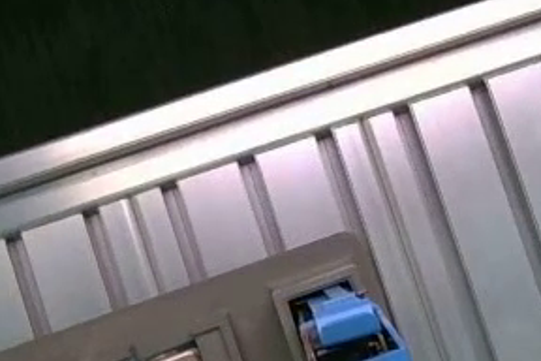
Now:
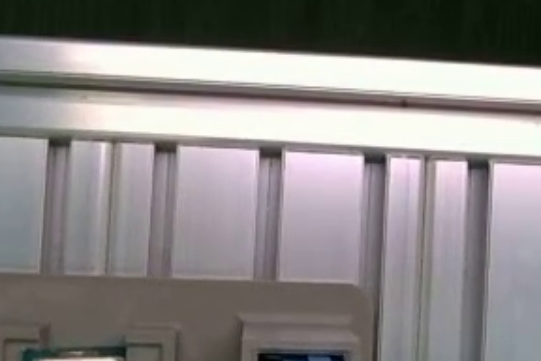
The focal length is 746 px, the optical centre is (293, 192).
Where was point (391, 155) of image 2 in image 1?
[334, 127]
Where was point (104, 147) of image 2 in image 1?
[123, 203]
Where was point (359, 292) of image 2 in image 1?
[349, 235]
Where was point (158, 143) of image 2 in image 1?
[161, 185]
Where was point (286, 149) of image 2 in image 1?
[256, 153]
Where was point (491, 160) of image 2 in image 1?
[408, 103]
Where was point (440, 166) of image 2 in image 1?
[373, 121]
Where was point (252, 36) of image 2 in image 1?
[209, 74]
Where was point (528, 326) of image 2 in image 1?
[484, 213]
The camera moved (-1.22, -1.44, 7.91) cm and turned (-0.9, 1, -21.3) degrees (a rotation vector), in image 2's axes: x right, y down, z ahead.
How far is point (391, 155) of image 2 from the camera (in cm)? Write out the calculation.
Same point in image 1: (334, 127)
Lens distortion: small
Without the rotation = (334, 127) rotated by (0.9, -1, 21.3) degrees = (344, 132)
Parallax in x = 344 - 391 = -47 px
Pixels from centre = 344 - 293 = 51 px
Depth = (focal length * move right - pixels from centre * move ahead) / parallax = (746 * (-1.22) - 51 * 7.91) / (-47) = (-910.12 - 403.41) / (-47) = -1313.53 / (-47) = 27.9 cm
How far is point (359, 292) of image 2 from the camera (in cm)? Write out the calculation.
Same point in image 1: (349, 235)
Lens distortion: small
Without the rotation = (349, 235) rotated by (0.9, -1, 21.3) degrees = (319, 238)
Parallax in y = 238 - 292 = -54 px
Pixels from centre = 238 - 192 = 46 px
Depth = (focal length * move down - pixels from centre * move ahead) / parallax = (746 * (-1.44) - 46 * 7.91) / (-54) = (-1074.24 - 363.86) / (-54) = -1438.1 / (-54) = 26.6 cm
